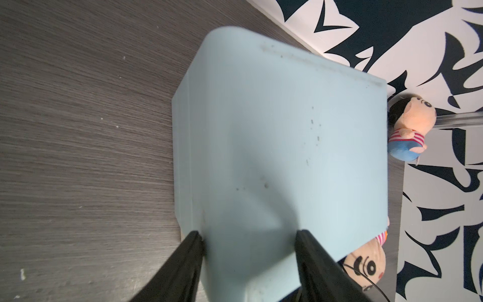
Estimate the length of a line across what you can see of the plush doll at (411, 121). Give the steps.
True span ≈ 16.7 cm
Edge pixels: (411, 160), (412, 97)
Span in pixels = √((412 - 411)² + (160 - 97)²) = 63 px
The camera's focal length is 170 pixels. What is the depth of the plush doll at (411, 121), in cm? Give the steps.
Distance from the camera = focal length × true span / span in pixels = 170 × 16.7 / 63 = 45.1 cm
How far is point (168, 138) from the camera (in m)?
0.212
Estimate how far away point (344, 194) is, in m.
0.117
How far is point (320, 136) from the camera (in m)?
0.103
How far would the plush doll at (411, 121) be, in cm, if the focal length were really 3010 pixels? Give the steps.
Distance from the camera = focal length × true span / span in pixels = 3010 × 16.7 / 63 = 797.9 cm
